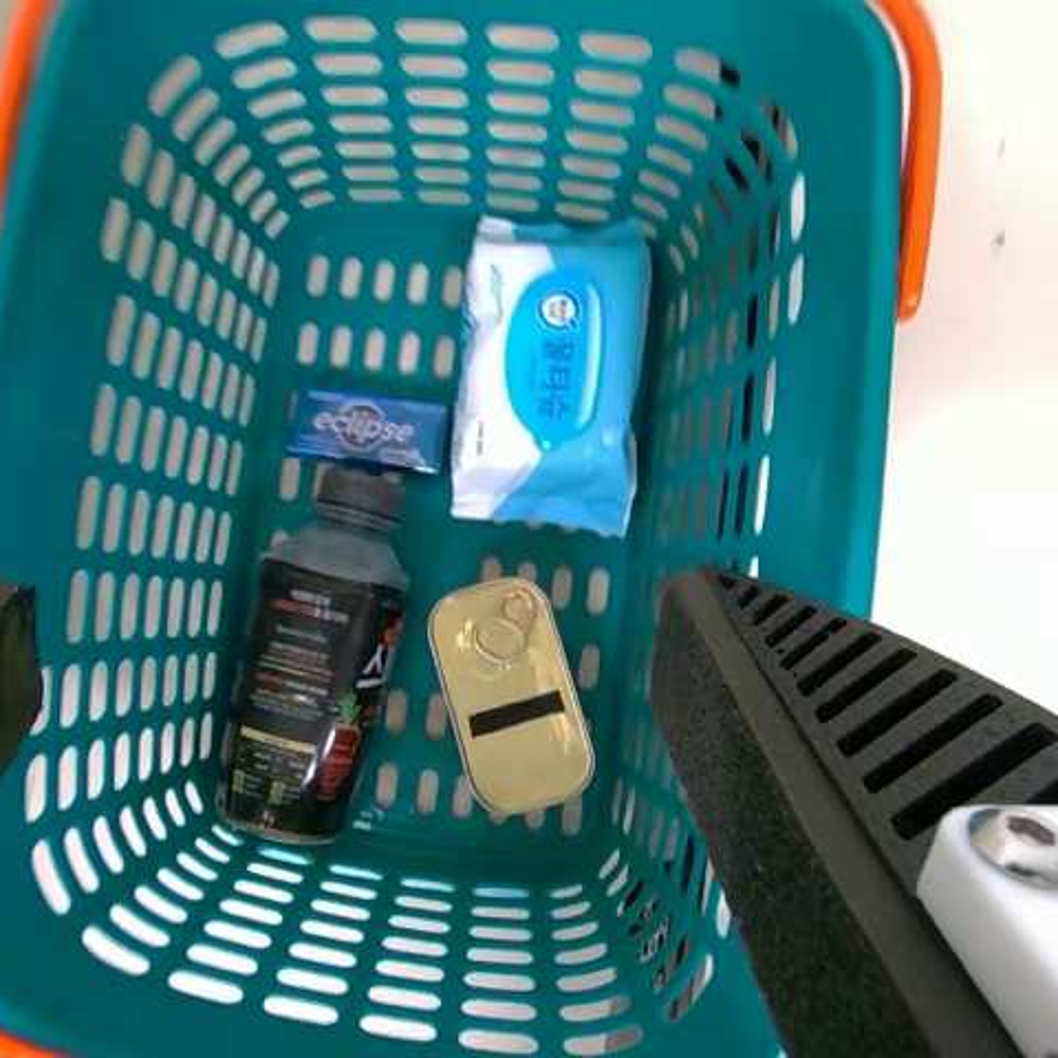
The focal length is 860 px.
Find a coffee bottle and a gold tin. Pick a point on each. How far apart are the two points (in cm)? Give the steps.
Coffee bottle: pixel (314, 695), depth ≈ 36.8 cm
Gold tin: pixel (512, 695), depth ≈ 38.0 cm
Difference in the image plane ≈ 8.6 cm
Depth difference = 38.0 - 36.8 = 1.2 cm
Distance = sqrt(difference in the image plane^2 + depth difference^2) = sqrt(8.6^2 + 1.2^2) = 8.7 cm
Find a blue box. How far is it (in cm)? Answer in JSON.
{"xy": [369, 430], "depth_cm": 42.1}
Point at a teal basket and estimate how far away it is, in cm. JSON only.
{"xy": [20, 441], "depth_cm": 26.2}
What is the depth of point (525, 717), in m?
0.38
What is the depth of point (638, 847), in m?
0.36
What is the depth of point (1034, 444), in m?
0.28
